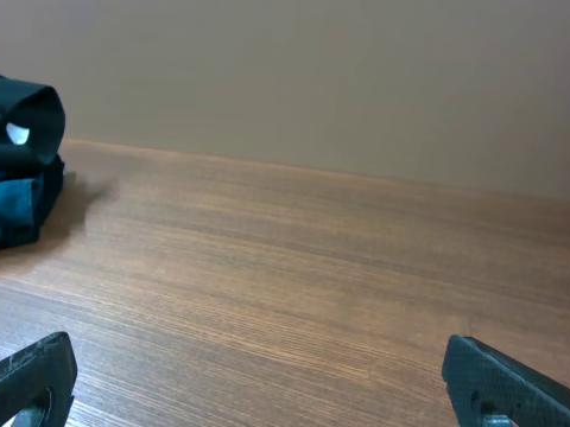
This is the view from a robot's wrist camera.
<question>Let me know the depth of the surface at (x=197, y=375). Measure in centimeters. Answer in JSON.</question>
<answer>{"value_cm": 29.5}</answer>
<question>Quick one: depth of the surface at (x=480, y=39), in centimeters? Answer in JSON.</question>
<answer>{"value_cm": 48.9}</answer>
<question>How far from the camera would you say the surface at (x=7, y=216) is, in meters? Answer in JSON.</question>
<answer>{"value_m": 0.400}</answer>
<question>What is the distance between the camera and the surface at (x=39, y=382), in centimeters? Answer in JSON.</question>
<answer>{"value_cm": 7.7}</answer>
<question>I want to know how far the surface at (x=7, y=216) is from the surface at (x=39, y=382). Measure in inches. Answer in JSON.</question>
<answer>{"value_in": 16.1}</answer>
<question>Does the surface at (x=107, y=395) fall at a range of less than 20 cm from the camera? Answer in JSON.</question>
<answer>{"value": false}</answer>
